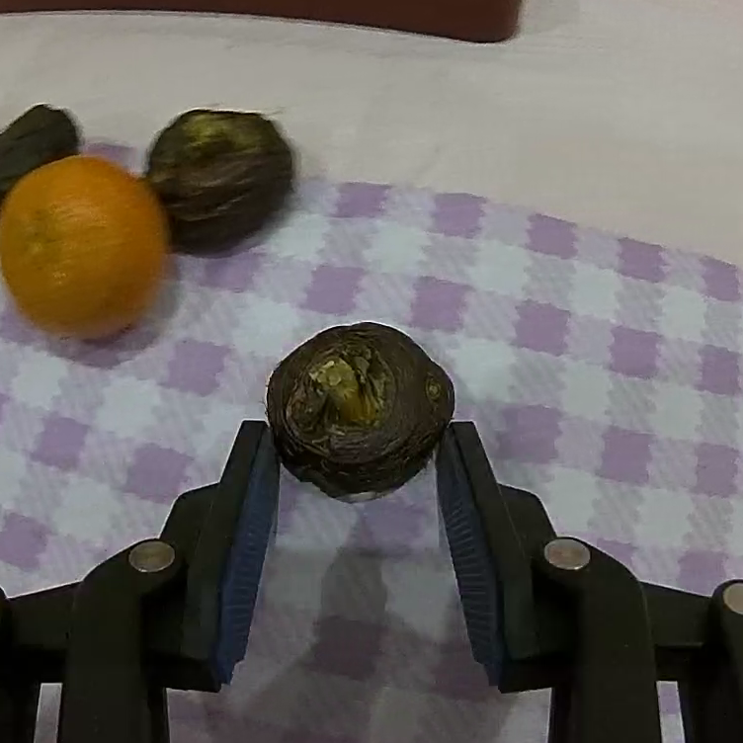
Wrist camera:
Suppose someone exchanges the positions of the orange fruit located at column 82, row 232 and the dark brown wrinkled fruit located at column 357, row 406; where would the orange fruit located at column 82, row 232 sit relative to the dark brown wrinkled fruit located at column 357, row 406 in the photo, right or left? right
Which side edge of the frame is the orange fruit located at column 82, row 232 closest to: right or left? left
